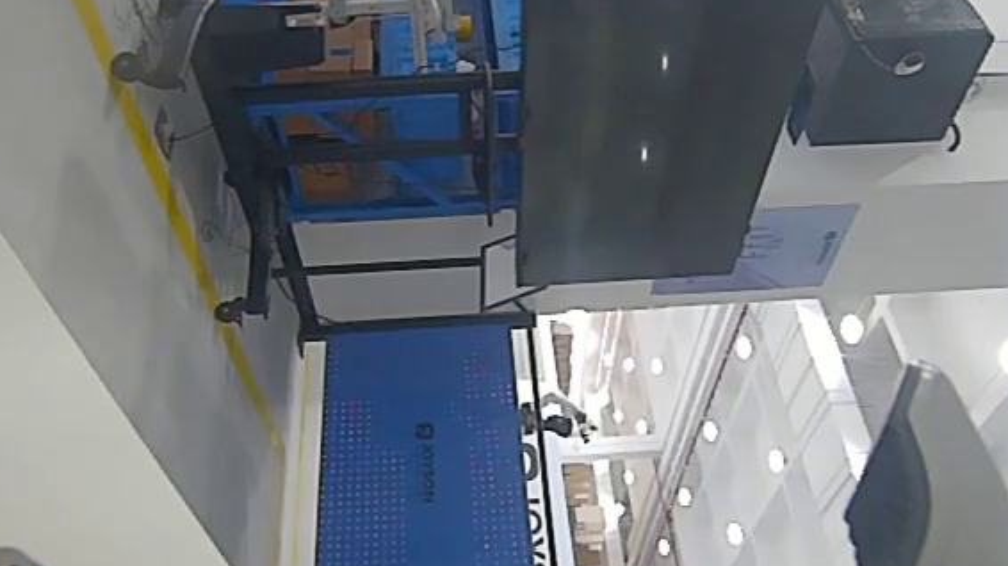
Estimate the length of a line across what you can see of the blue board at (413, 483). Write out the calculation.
True size ≈ 86.2 cm
Edges: (319, 492), (523, 474)
Apparent size = √((523 − 319)² + (492 − 474)²) = 205 px
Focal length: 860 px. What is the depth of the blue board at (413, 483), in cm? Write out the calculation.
Distance from the camera = focal length × true size ÷ apparent size = 860 × 86.2 ÷ 205 = 361.6 cm
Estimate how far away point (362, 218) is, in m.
3.452
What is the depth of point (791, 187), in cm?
339.9
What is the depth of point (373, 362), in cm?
396.8
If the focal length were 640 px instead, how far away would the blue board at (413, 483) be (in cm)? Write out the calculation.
Distance from the camera = focal length × true size ÷ apparent size = 640 × 86.2 ÷ 205 = 269.1 cm
